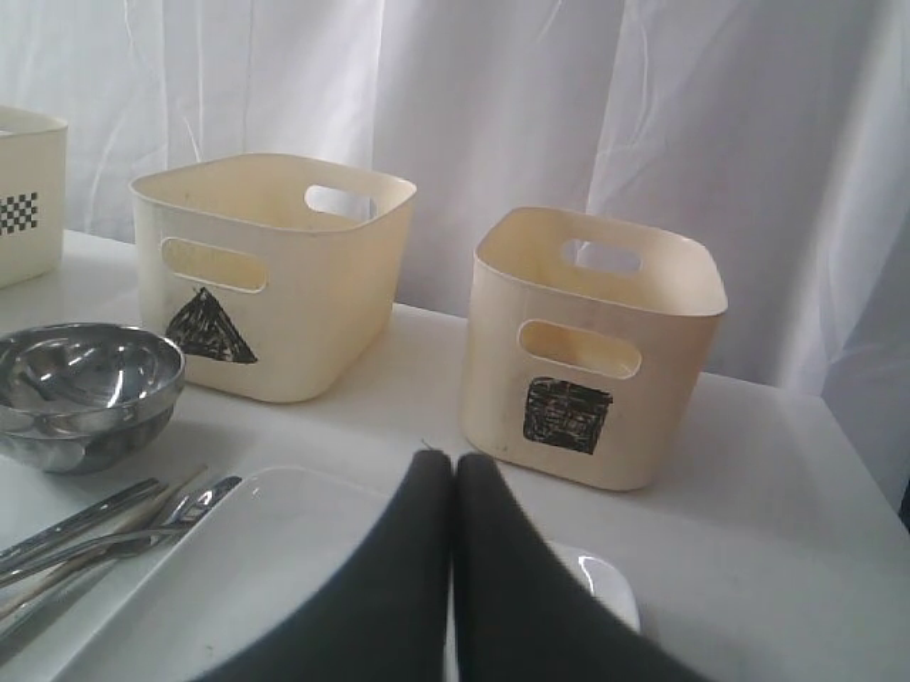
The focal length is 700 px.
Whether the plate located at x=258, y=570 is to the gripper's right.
nope
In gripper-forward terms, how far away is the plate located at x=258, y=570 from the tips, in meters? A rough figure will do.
0.21 meters
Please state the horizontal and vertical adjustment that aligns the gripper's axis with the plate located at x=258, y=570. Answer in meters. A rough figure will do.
left: 0.10 meters, down: 0.19 meters
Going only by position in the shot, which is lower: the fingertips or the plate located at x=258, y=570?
the plate located at x=258, y=570
